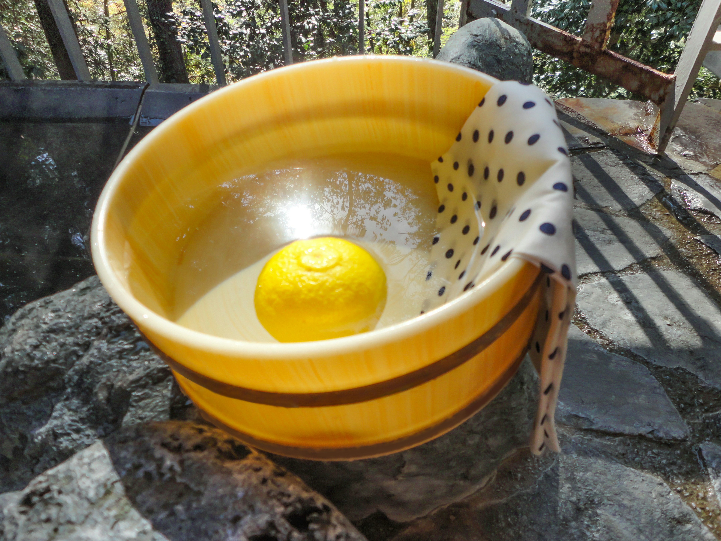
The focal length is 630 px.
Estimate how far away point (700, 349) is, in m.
0.472
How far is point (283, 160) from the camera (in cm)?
47.0
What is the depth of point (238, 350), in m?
0.226
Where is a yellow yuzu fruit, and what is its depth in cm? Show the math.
Pixel: (320, 291)
Opposite edges: (254, 300), (385, 281)
Size in pixels = sqrt((385 - 254)^2 + (300 - 281)^2) = 132 px
Real size: about 7.1 cm
Distance = focal length * real size / size in pixels = 630 * 7.1 / 132 = 33.9 cm
